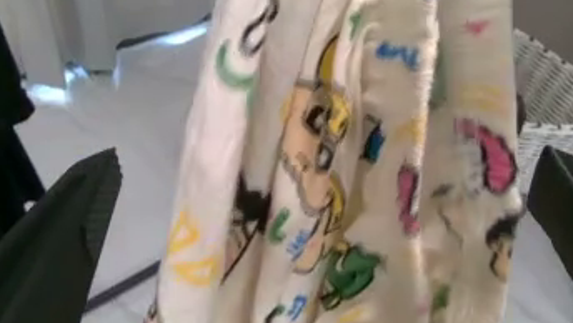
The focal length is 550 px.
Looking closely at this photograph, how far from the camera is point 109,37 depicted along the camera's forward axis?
1.40m

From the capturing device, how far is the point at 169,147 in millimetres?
1283

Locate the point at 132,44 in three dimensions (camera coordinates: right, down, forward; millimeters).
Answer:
(-441, -335, 1558)

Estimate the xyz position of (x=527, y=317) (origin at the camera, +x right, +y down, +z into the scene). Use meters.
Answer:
(0.466, 0.302, 1.038)

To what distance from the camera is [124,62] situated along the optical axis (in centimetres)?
151.1

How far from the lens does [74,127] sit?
1302 millimetres

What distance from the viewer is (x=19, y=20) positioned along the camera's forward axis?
1.28 m

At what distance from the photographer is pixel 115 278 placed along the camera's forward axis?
1.01m

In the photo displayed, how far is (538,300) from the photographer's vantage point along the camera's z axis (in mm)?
1066

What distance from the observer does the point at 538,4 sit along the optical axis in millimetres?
1437

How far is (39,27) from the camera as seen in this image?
1.29m
